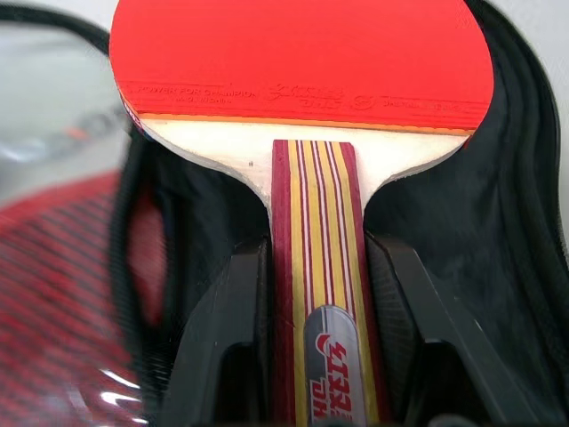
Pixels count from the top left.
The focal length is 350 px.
Is point 12,306 further away from the camera than the striped wooden handle at 318,268? Yes or no? yes
Could you check which is nearer to the camera, point 336,207 or point 124,70? Point 336,207 is in front.
Quick one: depth of point 144,28 (m)? I'd say 0.119 meters.
